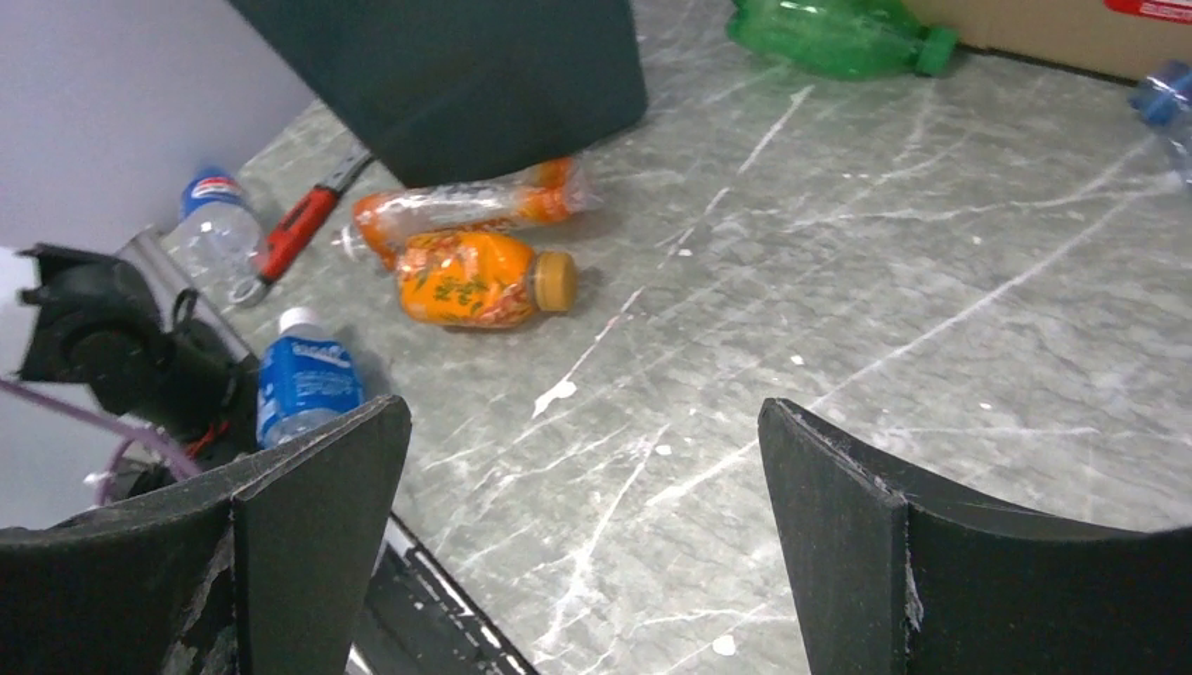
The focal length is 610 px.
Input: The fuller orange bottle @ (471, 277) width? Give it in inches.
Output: Close to 2.6 in.
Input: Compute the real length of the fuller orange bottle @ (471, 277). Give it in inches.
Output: It comes to about 4.7 in.
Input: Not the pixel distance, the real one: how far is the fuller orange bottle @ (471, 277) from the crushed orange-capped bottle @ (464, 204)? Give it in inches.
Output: I'd say 2.3 in.
